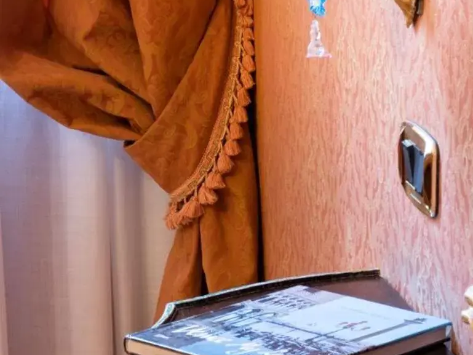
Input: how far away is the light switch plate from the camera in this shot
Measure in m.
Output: 2.03
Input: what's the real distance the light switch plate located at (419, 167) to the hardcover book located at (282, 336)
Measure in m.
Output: 0.25
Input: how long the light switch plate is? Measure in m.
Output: 0.11
